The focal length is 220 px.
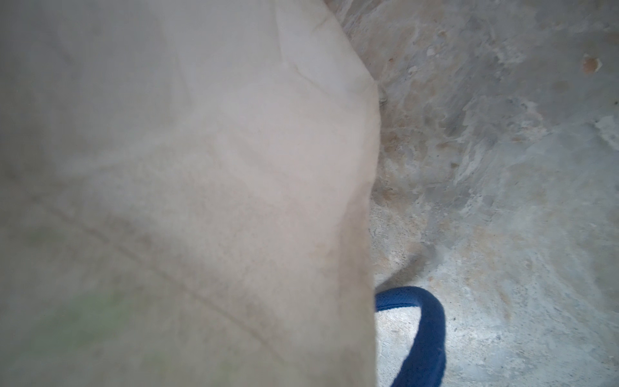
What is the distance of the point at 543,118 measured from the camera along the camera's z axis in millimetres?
151

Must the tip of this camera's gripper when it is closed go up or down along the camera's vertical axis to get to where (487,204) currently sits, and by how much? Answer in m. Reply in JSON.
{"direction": "up", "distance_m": 0.048}

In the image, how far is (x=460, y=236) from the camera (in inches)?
7.15

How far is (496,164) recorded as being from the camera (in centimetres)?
16.6

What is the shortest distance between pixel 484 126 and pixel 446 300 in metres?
0.138

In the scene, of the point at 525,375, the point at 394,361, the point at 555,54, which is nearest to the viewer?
the point at 555,54

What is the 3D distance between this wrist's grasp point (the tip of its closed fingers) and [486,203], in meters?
0.171

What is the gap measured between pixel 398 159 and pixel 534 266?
122 mm

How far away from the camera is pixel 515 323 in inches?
6.63

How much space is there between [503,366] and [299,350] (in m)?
0.170

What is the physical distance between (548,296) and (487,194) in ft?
0.255

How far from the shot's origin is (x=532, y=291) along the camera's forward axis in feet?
0.530

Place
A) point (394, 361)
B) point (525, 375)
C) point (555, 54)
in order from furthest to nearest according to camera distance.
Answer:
point (394, 361) → point (525, 375) → point (555, 54)

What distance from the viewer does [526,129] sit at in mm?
156

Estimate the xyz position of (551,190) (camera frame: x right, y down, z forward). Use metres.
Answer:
(0.175, -0.007, 0.152)

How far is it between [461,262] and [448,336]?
0.214ft

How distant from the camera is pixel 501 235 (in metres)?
0.168

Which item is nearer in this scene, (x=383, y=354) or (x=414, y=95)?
(x=414, y=95)

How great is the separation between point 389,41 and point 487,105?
96 millimetres

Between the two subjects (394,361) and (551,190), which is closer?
(551,190)

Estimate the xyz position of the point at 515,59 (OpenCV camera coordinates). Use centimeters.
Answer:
(15.3, -9.5, 15.5)

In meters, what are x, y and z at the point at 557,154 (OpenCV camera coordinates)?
(0.176, -0.030, 0.149)

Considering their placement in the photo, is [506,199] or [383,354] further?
[383,354]

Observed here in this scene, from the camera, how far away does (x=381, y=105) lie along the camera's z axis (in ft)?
0.670

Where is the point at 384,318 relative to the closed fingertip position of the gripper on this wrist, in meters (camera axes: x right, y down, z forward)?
(0.084, 0.061, 0.127)

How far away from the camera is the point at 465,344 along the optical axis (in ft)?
0.614
